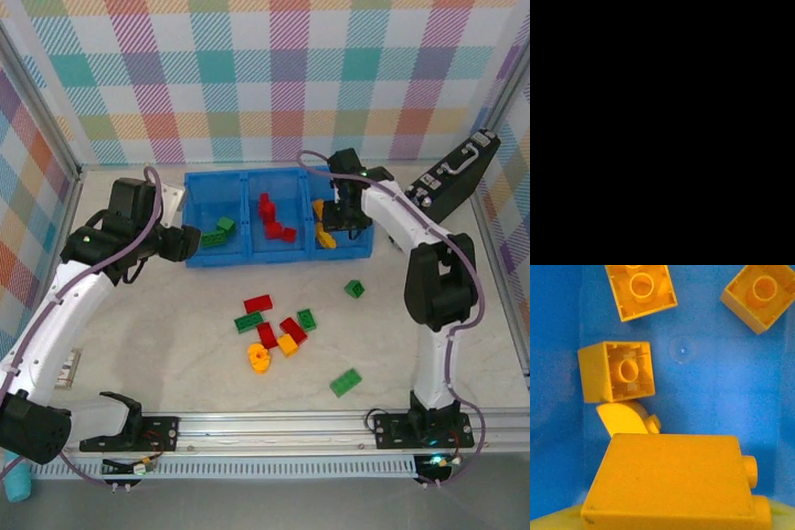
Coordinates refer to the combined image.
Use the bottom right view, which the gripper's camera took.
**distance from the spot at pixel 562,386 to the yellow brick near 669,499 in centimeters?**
10.5

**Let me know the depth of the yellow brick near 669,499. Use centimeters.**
6.7

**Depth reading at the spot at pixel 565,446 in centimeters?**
15.6

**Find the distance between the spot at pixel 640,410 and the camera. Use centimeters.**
15.9

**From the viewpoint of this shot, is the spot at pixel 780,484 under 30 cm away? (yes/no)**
yes

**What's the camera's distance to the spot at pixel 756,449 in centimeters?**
17.9

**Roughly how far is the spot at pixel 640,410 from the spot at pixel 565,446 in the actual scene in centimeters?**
4.5

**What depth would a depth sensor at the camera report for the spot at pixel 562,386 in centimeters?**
15.2

